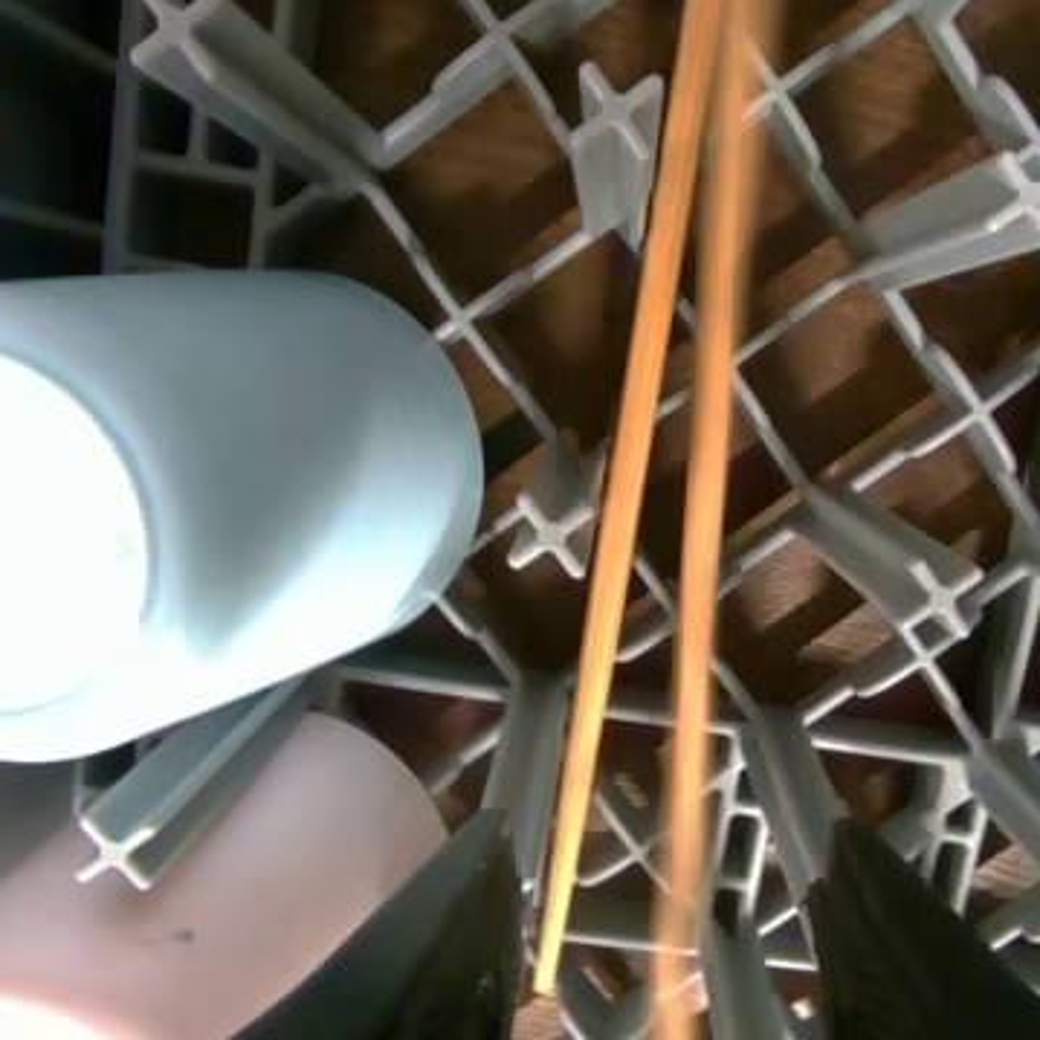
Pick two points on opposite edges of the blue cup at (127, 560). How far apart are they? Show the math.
Real size ~ 5.8 cm
Opposite edges: (108, 277), (140, 737)
Size in pixels = sqrt((140 - 108)**2 + (737 - 277)**2) = 461 px
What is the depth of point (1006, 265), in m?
0.210
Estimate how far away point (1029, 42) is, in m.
0.203
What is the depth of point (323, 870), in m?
0.160
